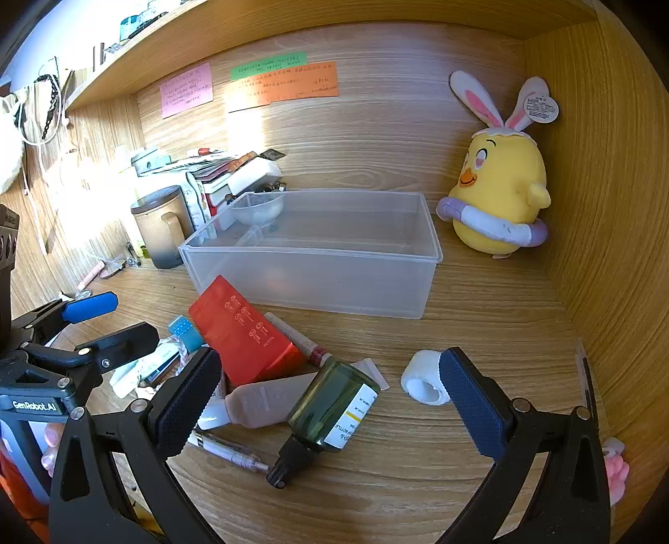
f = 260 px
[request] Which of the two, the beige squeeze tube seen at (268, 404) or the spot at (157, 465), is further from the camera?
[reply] The beige squeeze tube seen at (268, 404).
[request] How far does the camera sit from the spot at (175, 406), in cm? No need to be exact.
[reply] 6 cm.
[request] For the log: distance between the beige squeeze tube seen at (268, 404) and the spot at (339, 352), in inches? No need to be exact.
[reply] 3 in.
